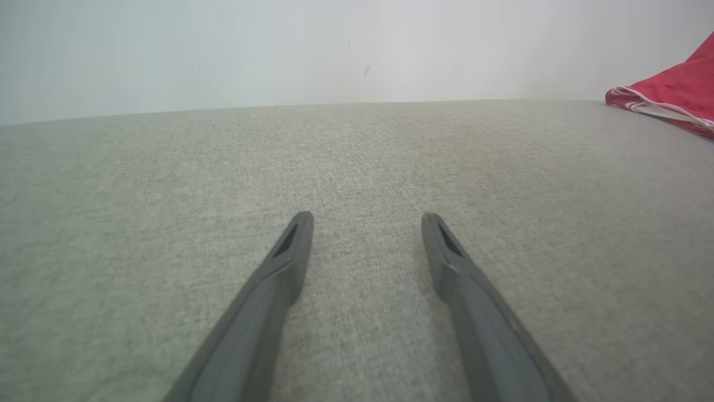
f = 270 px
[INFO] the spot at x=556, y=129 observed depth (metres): 0.242
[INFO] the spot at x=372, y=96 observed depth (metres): 0.473
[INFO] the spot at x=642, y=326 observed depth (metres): 0.085
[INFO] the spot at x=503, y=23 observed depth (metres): 0.470
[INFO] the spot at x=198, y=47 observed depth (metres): 0.354
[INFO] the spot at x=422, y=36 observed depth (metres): 0.441
